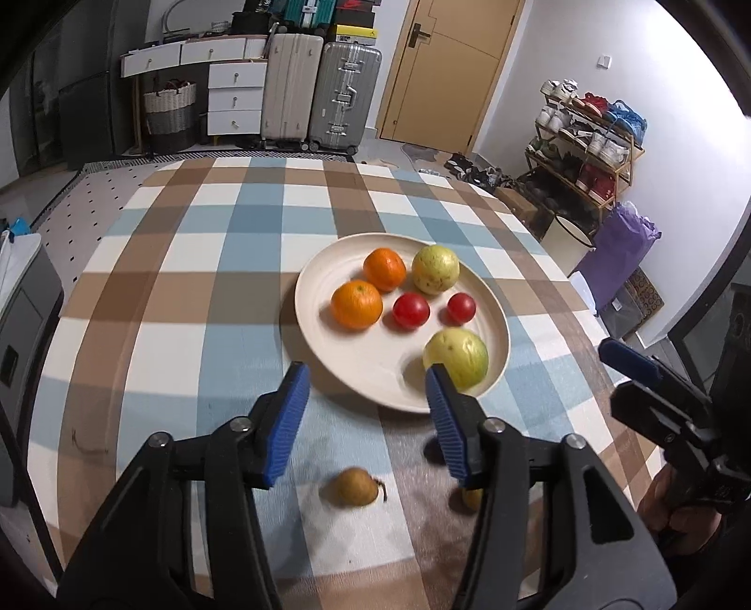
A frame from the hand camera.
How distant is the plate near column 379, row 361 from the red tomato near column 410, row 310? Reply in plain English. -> The distance separating the red tomato near column 410, row 310 and the plate near column 379, row 361 is roughly 0.06 metres.
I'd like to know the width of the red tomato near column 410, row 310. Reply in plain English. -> The estimated width of the red tomato near column 410, row 310 is 0.04 metres.
